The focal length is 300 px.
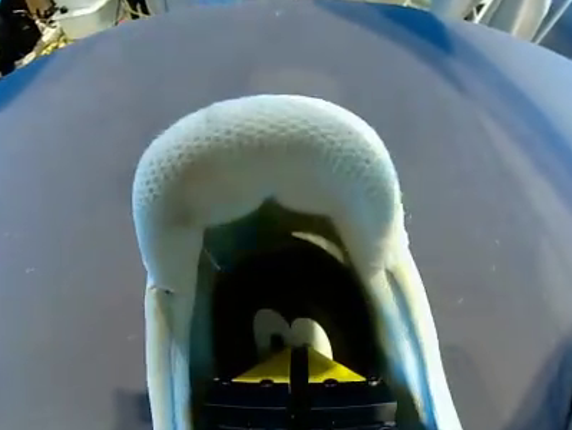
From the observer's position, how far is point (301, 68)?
0.21 meters

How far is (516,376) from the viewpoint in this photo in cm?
13.4

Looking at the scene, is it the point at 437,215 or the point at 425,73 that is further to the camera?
the point at 425,73

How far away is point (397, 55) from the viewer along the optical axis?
229mm

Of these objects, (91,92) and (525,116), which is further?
(525,116)

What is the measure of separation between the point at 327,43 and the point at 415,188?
144 millimetres

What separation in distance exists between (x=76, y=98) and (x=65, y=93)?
0.02m

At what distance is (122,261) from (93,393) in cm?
7.7

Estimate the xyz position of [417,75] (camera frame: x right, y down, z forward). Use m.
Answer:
(0.110, -0.121, 0.221)

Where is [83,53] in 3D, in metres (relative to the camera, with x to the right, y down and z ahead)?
(-0.194, -0.157, 0.211)

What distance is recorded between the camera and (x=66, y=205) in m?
0.16

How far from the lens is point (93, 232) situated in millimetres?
152

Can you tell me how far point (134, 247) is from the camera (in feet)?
0.50

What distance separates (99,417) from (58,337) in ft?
0.17

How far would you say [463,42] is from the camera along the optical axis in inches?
10.25

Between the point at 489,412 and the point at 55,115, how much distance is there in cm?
37.7

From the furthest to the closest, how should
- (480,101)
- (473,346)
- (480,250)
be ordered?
(480,101), (480,250), (473,346)

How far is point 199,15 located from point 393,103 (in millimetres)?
195

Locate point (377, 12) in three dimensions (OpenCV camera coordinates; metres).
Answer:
(0.093, -0.216, 0.258)

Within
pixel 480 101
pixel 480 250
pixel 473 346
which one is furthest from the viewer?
pixel 480 101

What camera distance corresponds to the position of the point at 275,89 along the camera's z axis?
19.8 centimetres

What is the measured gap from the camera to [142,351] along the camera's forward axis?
0.13 metres

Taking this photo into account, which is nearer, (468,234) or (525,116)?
(468,234)
